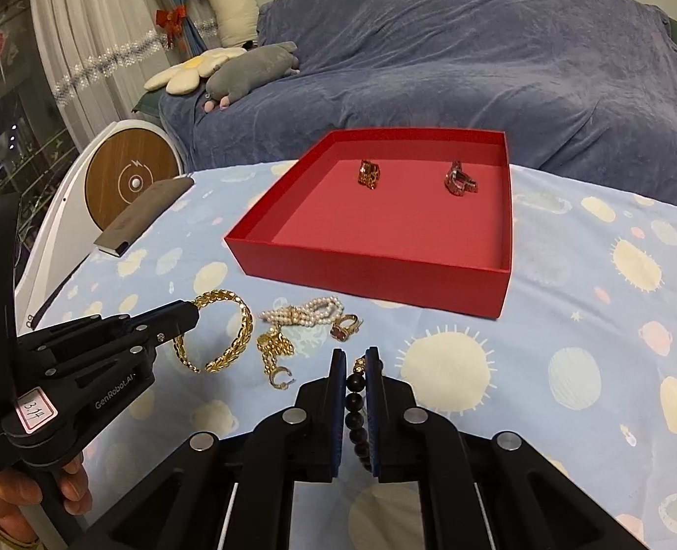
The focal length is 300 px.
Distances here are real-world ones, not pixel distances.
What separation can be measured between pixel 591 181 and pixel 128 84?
193.9cm

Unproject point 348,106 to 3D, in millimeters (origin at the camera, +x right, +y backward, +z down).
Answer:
(22, -772, -482)

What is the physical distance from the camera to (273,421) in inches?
3.00

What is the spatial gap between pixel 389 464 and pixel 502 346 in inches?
6.18

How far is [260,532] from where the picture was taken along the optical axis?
42mm

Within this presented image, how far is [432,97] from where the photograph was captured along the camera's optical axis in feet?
2.17

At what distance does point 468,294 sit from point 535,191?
195 millimetres

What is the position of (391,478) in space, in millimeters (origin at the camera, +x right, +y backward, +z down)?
(13, -64, 52)

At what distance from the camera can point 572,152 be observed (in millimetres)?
545

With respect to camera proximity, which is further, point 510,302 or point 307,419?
point 510,302

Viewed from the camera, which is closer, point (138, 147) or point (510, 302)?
point (510, 302)

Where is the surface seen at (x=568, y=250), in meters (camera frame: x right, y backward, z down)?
(0.209, -0.219, -0.023)

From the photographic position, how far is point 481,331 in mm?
196

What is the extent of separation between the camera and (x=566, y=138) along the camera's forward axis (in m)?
0.54

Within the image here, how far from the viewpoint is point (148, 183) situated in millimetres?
1002

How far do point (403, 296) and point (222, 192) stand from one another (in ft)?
1.20

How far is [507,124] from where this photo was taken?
601 mm

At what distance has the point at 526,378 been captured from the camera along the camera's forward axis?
0.16m

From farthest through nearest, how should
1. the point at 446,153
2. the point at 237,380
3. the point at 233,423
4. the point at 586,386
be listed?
the point at 446,153 → the point at 237,380 → the point at 233,423 → the point at 586,386

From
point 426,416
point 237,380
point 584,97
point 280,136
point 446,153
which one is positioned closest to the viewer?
point 426,416

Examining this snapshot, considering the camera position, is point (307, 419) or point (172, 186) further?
point (172, 186)

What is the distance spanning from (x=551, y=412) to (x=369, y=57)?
48.90 inches

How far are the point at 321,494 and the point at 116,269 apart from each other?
448 mm
